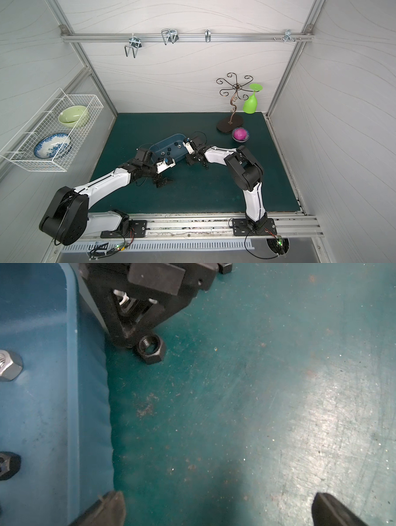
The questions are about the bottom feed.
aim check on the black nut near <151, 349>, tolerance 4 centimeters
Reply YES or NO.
NO.
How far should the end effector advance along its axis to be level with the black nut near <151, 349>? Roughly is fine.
12 centimeters.
